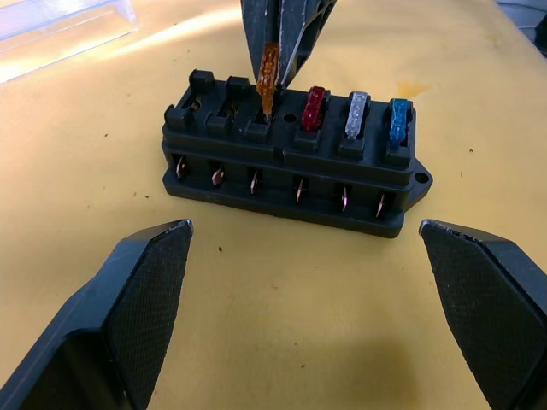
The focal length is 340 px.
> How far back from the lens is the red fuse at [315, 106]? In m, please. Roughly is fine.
0.12
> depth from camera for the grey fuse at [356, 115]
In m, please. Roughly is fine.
0.12
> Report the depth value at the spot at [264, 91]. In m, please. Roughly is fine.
0.11
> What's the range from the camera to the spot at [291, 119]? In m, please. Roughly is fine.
0.13
